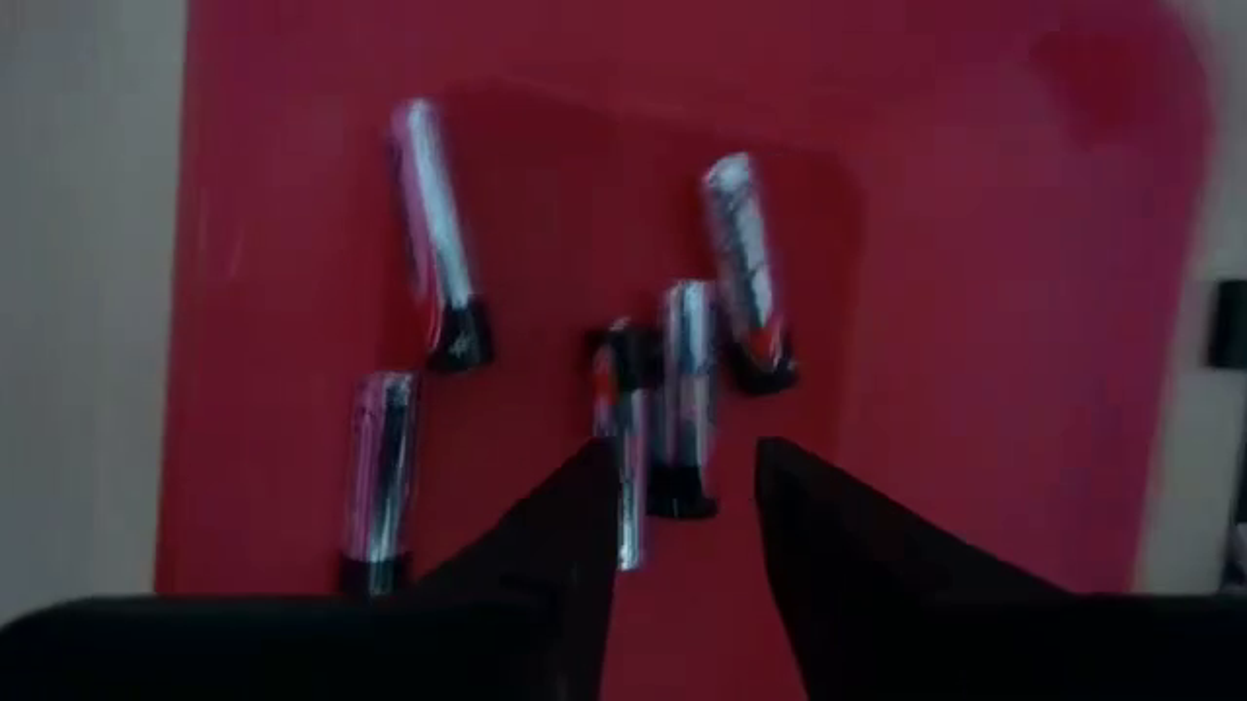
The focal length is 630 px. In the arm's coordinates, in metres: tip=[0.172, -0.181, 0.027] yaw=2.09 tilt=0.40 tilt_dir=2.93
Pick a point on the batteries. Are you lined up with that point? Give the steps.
Batteries: pixel (671, 390)
Going straight down, the gripper lands at: (643, 440)
Gap right in the picture ≈ 0.006 m
Gap up in the picture ≈ 0.010 m
Picture right, in the arm's axes = (cos(yaw), sin(yaw)) = (cos(2.09), sin(2.09)) = (-0.496, 0.868)
Picture up, in the arm's axes = (-sin(yaw), cos(yaw)) = (-0.868, -0.496)
Move = gap right × picture right + gap up × picture up = 0.006 × (-0.496, 0.868) + 0.010 × (-0.868, -0.496) = (-0.012, 0.000) m
Goal = tip + move = (0.172, -0.181) + (-0.012, 0.000) = (0.160, -0.181) m
Length of the move = √((-0.012)² + 0.000²) = 0.012 m
Lined up (within 0.02 m)? 0.012 < 0.02, so yes
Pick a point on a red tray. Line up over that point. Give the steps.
Red tray: pixel (975, 351)
Going straight down, the gripper lands at: (643, 440)
Gap right in the picture ≈ 0.086 m
Gap up in the picture ≈ 0.017 m
Picture right, in the arm's axes = (cos(yaw), sin(yaw)) = (cos(2.09), sin(2.09)) = (-0.496, 0.868)
Picture up, in the arm's axes = (-sin(yaw), cos(yaw)) = (-0.868, -0.496)
Move = gap right × picture right + gap up × picture up = 0.086 × (-0.496, 0.868) + 0.017 × (-0.868, -0.496) = (-0.057, 0.066) m
Goal = tip + move = (0.172, -0.181) + (-0.057, 0.066) = (0.115, -0.115) m
Length of the move = √((-0.057)² + 0.066²) = 0.087 m
Lined up already (within 0.02 m)? 0.087 ≥ 0.02, so no
